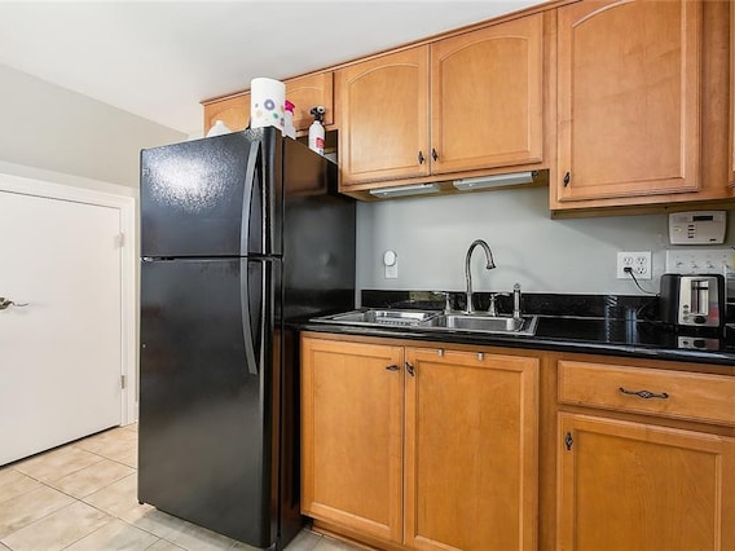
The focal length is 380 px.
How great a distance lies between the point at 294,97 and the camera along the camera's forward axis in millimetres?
2059

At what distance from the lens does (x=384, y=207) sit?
2213 mm

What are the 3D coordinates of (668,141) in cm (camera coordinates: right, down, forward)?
(109, -48, 136)

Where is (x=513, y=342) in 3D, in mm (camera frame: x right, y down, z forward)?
(483, 221, 1251)

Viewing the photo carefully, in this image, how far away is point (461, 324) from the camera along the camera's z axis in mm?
1898

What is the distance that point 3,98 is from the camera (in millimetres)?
2180

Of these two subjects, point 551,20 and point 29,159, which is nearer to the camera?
point 551,20

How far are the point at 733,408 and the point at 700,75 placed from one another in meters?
1.12

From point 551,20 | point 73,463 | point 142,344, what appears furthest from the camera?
point 73,463

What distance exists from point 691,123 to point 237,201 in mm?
1713

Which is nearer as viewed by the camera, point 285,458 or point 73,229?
point 285,458

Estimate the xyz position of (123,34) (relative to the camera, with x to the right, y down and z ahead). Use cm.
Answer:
(-117, -116, 180)

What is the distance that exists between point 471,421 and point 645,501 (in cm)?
53

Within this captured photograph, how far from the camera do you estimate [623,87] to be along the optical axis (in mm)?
1417

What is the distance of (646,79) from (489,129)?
1.83ft

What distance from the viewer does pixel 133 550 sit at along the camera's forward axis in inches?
61.6

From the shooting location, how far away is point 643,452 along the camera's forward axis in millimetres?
1122

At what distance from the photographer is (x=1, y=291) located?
2.19m

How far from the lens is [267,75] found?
2.10 m

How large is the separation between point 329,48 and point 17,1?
135cm

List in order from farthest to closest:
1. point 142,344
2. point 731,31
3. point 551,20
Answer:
point 142,344, point 551,20, point 731,31

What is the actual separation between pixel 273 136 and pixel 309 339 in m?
0.85
